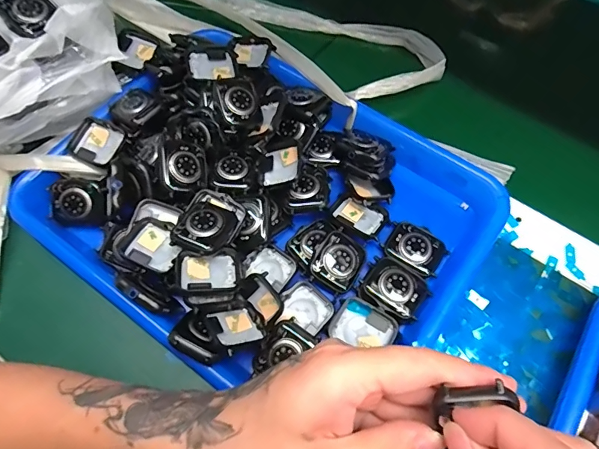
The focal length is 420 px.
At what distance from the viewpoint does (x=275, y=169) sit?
35.5cm

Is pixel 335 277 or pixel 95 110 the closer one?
pixel 335 277

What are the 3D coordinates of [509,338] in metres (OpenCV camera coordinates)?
(0.155, 0.084, 0.309)

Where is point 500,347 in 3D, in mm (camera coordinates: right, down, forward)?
(147, 90, 307)

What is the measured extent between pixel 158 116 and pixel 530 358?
0.348 m

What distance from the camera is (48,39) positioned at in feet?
1.090

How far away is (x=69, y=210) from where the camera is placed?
342mm

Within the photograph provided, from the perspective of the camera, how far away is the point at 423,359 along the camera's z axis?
18.6 cm

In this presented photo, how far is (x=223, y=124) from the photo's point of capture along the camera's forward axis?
13.59 inches

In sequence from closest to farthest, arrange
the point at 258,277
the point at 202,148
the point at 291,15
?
1. the point at 258,277
2. the point at 202,148
3. the point at 291,15

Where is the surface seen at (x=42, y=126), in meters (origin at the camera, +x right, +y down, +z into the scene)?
(-0.220, -0.084, 0.367)

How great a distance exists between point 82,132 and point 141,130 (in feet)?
0.159

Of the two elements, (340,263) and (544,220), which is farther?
(544,220)

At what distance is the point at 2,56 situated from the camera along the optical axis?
12.80 inches

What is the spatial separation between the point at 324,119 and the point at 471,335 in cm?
21.0

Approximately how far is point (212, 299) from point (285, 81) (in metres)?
0.207

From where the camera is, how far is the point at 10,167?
1.165 feet

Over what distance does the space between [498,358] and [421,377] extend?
0.505 ft

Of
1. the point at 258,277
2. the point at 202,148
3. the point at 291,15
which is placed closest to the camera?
the point at 258,277

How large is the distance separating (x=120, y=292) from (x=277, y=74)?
0.226 metres

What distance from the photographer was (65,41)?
34.2 cm

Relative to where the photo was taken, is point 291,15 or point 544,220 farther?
point 291,15

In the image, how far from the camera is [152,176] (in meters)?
0.326
